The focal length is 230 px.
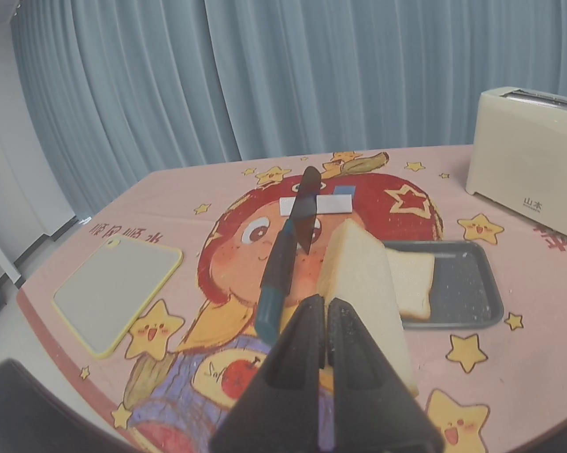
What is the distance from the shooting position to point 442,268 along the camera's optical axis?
0.703 feet

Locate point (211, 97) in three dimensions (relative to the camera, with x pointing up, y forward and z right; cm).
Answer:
(62.0, 101.9, -38.0)

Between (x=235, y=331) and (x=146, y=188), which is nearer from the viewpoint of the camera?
(x=235, y=331)

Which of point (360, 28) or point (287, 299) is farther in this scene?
point (360, 28)

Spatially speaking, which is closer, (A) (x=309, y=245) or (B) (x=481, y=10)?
(A) (x=309, y=245)

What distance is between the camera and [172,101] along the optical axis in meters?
1.152

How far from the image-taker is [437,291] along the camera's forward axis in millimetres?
198

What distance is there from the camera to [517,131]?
16.9 centimetres

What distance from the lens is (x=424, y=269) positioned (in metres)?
0.210

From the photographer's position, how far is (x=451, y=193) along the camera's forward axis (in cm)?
30.2

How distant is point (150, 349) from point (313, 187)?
30.0 centimetres

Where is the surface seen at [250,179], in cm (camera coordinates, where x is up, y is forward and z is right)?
(10.5, 52.1, -7.8)

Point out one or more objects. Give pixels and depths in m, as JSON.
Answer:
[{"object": "dark tray", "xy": [470, 289], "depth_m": 0.184}]

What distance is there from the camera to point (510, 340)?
0.135 m

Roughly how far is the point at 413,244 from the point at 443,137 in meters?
0.886

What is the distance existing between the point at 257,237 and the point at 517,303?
33.5 cm

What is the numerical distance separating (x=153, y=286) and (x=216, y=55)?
1010 mm

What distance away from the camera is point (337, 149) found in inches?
40.08
